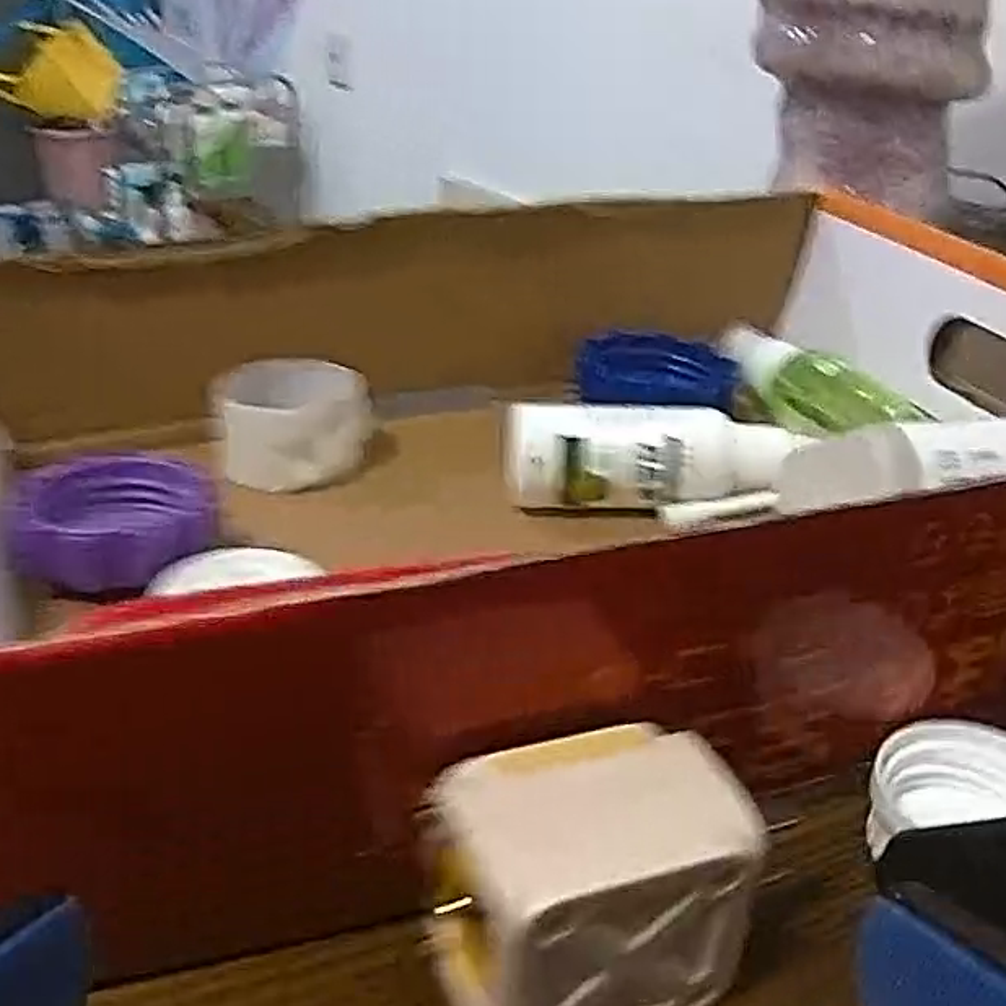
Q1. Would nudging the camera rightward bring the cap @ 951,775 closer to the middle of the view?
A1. Yes.

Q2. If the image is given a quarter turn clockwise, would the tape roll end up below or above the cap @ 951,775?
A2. Above.

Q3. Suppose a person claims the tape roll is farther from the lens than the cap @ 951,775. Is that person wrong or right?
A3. Right.

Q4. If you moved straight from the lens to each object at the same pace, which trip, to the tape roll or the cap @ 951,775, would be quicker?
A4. The cap.

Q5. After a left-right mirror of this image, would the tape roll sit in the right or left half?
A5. Right.

